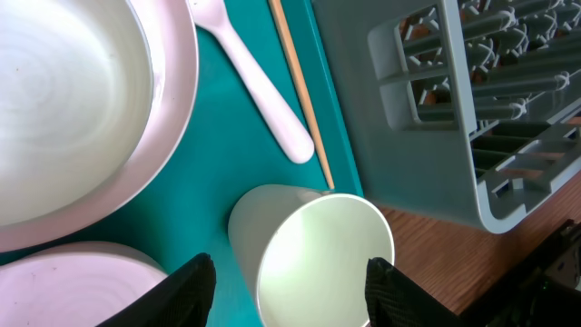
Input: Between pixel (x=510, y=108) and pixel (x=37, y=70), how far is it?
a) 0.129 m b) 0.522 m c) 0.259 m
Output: c)
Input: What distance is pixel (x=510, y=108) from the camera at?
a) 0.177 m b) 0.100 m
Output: a)
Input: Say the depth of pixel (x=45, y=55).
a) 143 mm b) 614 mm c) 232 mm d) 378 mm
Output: a)
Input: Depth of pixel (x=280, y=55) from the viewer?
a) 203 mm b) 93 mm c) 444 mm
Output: a)
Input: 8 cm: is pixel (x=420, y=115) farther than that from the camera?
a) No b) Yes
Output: b)
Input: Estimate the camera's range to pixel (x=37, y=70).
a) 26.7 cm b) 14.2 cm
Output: b)
